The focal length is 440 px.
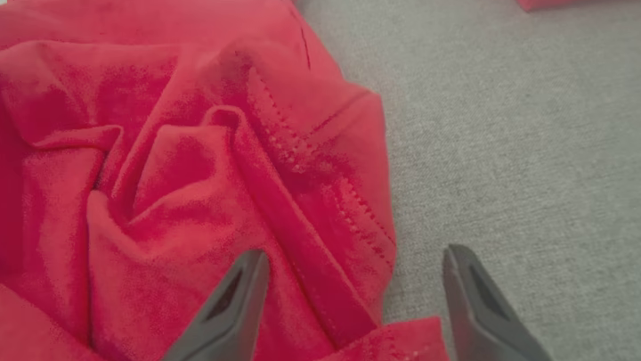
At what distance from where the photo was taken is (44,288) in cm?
13.1

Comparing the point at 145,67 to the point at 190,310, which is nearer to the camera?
the point at 190,310

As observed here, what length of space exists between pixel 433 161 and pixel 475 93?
0.126 feet

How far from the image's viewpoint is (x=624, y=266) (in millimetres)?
122

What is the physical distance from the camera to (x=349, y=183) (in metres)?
0.105

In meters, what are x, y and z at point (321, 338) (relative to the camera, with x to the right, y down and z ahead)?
(0.000, 0.039, 0.105)

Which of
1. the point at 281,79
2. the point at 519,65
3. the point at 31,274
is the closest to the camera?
the point at 281,79

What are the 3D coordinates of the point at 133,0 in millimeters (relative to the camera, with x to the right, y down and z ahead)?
(-91, -87, 227)

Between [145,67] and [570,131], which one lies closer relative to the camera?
[570,131]

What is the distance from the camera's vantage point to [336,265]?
0.105 metres

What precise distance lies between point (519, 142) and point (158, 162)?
0.120 meters

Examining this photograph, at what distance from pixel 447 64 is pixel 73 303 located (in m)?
0.162

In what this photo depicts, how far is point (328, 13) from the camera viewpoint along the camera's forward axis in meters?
0.242

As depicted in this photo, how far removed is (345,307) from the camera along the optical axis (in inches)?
4.15

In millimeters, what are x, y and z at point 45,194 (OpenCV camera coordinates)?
(-90, 5, 149)

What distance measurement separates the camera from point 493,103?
0.168 metres

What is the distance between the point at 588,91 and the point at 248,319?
0.152m

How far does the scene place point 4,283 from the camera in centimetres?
13.7

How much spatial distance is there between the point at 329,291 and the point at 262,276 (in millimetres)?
19

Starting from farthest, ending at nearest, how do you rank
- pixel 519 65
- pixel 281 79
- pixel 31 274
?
pixel 519 65
pixel 31 274
pixel 281 79

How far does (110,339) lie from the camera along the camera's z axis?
115 mm

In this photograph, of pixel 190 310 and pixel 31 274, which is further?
pixel 31 274
